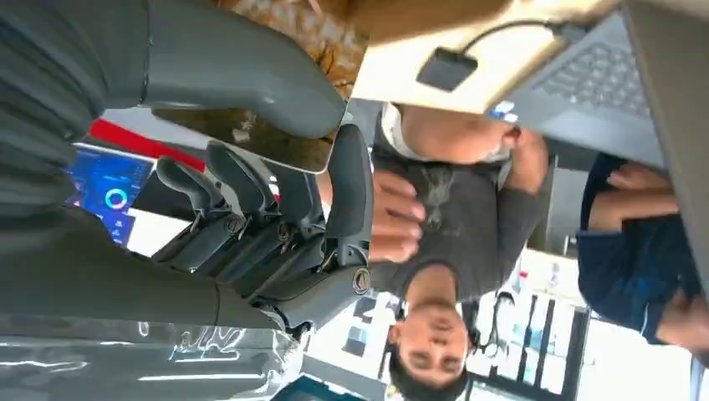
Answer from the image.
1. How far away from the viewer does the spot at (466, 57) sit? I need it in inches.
14.3in
